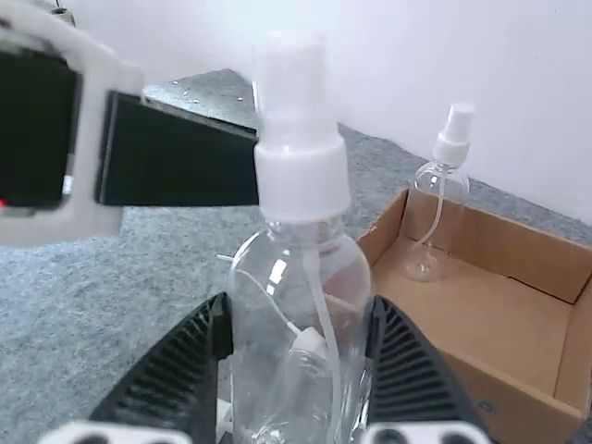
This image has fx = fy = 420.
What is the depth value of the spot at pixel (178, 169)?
0.116 metres from the camera.
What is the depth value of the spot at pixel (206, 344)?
0.103 metres from the camera.
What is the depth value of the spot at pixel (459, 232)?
0.431 metres from the camera.
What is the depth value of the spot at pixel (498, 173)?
0.576 metres from the camera.
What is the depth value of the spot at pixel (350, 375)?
0.123 metres from the camera.
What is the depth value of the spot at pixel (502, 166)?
0.568 metres from the camera.
